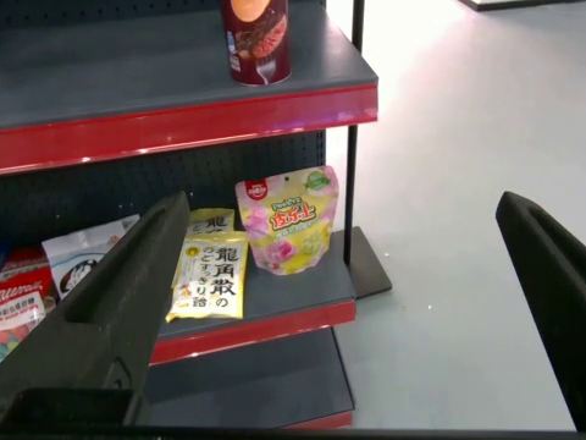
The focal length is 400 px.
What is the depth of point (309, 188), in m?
0.693
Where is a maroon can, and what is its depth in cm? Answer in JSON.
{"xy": [255, 17], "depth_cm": 38.1}
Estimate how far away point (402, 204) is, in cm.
178.7
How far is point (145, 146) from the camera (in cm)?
40.8
